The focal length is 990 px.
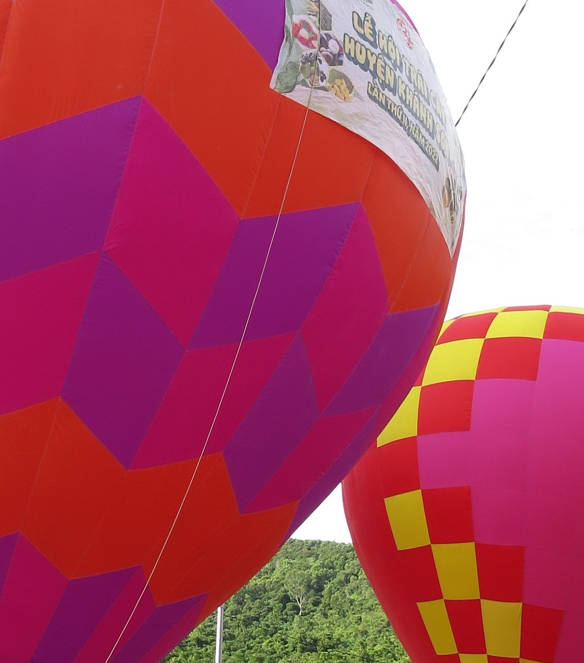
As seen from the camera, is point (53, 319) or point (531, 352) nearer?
point (53, 319)

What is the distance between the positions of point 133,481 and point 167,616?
1.17m

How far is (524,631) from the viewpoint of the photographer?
36.9ft

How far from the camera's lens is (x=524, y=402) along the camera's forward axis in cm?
1191

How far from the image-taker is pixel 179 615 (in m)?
6.45

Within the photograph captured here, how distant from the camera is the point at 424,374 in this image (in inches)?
499

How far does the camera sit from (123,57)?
5786 mm

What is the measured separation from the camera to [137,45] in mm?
5845

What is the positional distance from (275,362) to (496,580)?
20.6ft

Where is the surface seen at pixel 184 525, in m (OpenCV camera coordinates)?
(-0.66, 1.21, 6.03)

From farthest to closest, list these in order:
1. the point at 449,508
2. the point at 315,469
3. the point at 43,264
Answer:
the point at 449,508 → the point at 315,469 → the point at 43,264

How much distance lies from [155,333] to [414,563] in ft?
23.8

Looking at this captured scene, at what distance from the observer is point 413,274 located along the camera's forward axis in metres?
7.31

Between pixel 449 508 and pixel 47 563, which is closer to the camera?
pixel 47 563

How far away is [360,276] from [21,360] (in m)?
2.40

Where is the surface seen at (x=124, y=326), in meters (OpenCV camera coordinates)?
(-0.95, -0.03, 5.59)

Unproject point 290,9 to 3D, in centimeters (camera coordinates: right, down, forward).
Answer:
(-3, -201, 662)

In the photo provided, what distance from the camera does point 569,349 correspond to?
12357 millimetres

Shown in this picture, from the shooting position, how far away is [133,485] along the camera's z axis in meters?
5.68

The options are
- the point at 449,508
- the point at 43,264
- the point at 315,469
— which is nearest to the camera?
the point at 43,264

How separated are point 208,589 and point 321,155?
2.94m

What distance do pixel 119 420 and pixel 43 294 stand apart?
84 cm
